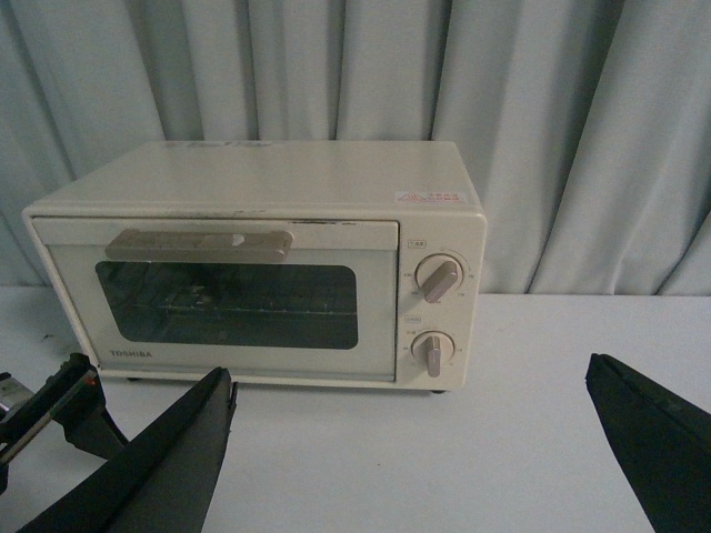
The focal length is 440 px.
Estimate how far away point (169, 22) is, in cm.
44.5
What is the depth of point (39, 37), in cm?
44.3
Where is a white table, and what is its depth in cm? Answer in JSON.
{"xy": [521, 445], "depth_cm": 39.3}
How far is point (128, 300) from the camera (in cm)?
38.8
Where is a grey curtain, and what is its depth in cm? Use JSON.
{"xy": [556, 110], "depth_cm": 46.8}
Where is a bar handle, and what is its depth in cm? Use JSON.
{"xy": [200, 244], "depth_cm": 31.7}
